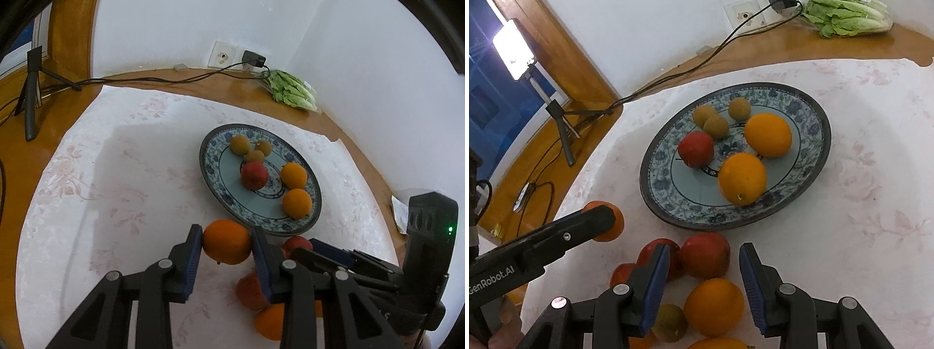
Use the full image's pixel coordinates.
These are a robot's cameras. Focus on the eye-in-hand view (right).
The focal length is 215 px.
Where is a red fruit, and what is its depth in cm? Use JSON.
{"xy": [705, 255], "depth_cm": 11.7}
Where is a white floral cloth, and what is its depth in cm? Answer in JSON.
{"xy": [879, 238], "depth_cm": 9.8}
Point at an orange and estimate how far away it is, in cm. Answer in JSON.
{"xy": [713, 307], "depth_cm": 10.0}
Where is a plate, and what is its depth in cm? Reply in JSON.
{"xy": [813, 154], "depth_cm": 14.0}
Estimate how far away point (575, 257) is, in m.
0.206
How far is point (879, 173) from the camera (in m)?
0.117
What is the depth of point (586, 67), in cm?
37.7
